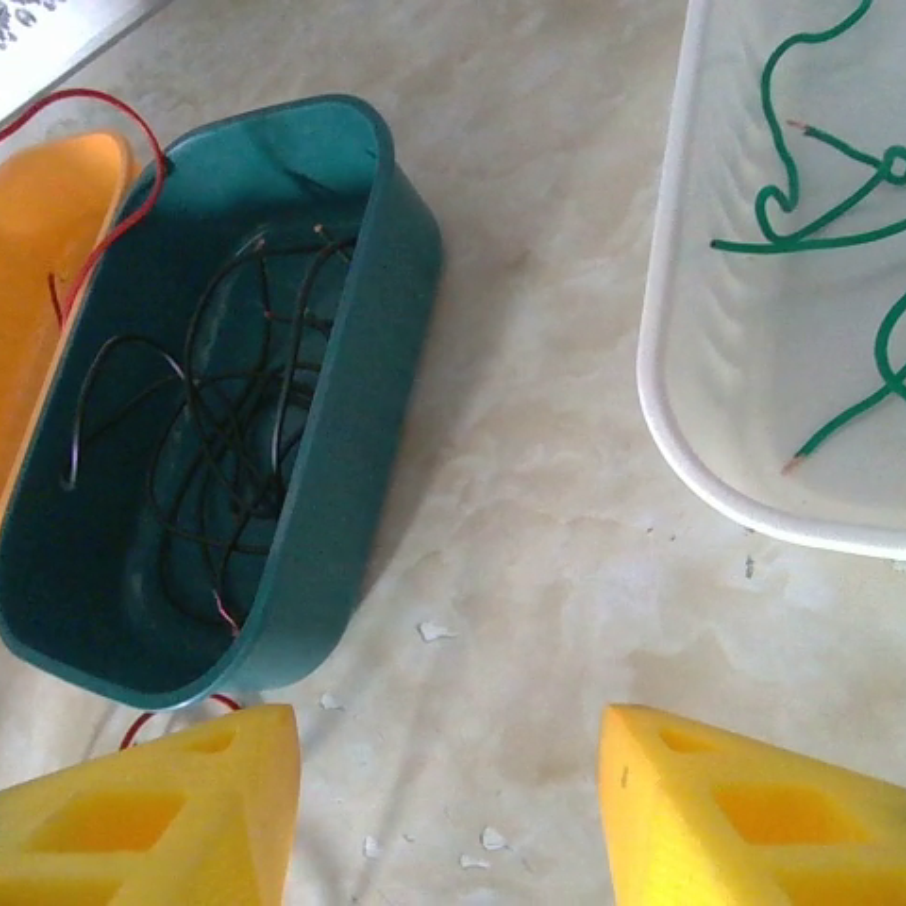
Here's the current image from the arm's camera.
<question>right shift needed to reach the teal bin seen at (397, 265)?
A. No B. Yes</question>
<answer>A.</answer>
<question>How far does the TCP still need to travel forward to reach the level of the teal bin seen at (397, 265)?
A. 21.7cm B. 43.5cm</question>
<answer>A.</answer>
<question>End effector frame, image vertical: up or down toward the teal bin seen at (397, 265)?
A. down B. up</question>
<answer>B.</answer>
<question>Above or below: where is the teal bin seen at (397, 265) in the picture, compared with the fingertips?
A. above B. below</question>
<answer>A.</answer>
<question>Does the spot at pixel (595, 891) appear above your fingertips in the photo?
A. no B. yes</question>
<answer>A.</answer>
